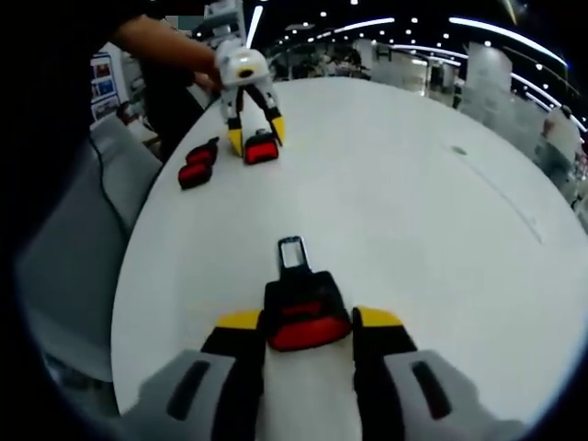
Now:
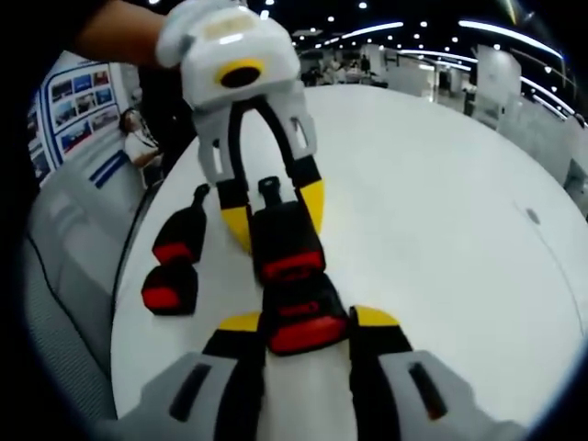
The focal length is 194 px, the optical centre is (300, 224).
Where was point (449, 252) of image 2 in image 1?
[362, 152]
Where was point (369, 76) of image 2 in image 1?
[360, 70]
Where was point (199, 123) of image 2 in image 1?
[226, 90]
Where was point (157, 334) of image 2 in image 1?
[181, 199]
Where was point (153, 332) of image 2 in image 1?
[179, 199]
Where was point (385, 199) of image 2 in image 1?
[326, 134]
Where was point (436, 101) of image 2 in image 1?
[427, 95]
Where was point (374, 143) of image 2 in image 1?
[332, 112]
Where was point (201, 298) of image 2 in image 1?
[215, 176]
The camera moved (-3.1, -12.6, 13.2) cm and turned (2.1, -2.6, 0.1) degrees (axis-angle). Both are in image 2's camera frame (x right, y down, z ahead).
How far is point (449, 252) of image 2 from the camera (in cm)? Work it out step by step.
In image 1: (362, 152)
Lens distortion: too large to triangulate
Estimated depth ≈ 14.0 cm
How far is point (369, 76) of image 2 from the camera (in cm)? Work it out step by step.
In image 1: (360, 70)
Lens distortion: too large to triangulate
Estimated depth ≈ 394.9 cm
